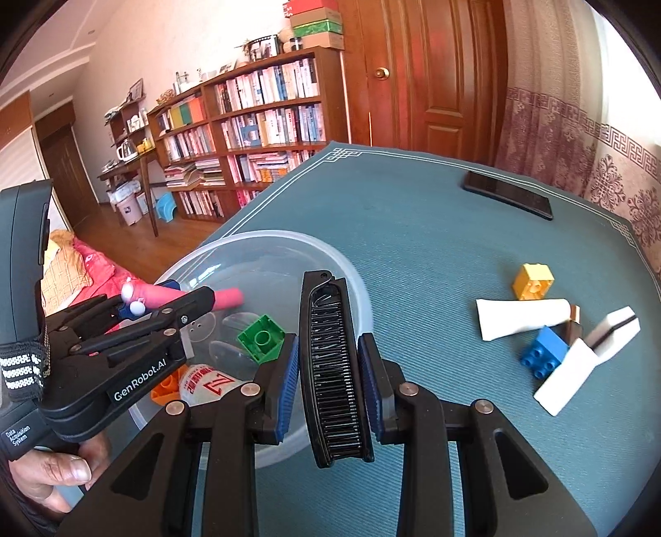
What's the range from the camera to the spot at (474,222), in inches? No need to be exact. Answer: Depth: 11 in.
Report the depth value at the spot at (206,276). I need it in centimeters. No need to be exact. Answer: Its depth is about 26 cm.
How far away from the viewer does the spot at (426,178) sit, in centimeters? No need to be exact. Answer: Looks like 38 cm.
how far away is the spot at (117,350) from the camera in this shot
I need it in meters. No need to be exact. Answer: About 0.08 m from the camera.
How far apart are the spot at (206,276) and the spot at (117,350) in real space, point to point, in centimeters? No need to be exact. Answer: Roughly 18 cm.
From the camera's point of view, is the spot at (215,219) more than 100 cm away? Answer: Yes
